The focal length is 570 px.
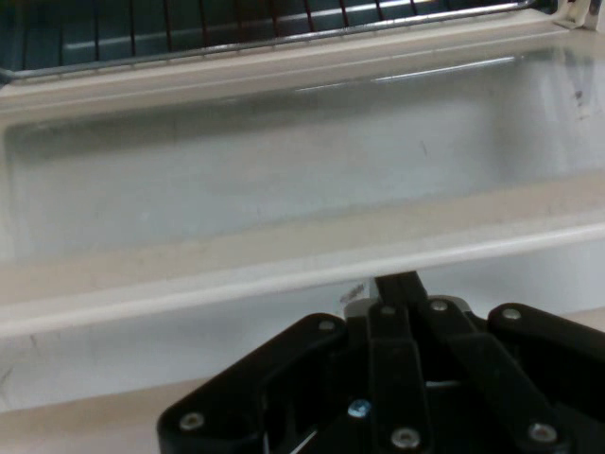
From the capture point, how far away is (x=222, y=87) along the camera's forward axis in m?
0.399

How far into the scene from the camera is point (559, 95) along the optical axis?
410 millimetres

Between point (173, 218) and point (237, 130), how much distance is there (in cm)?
7.8

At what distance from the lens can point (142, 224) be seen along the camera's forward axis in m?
0.380

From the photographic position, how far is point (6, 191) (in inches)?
15.25

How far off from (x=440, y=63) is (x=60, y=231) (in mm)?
289

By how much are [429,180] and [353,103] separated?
0.260 feet

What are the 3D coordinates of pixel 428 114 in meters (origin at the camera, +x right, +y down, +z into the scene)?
(0.089, -0.079, 0.408)

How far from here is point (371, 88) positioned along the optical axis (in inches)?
16.41

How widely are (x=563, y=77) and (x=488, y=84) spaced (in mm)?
54

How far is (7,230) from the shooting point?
1.234ft

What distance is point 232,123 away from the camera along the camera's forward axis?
40.7cm

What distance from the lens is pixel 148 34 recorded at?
43.0 centimetres

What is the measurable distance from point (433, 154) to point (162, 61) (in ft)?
0.630

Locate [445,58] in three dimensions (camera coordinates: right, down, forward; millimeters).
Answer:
(102, -120, 411)

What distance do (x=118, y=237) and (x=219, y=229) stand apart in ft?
0.217

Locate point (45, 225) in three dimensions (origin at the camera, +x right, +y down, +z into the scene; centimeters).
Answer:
(-17.0, 0.0, 38.1)

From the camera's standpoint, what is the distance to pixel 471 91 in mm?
414
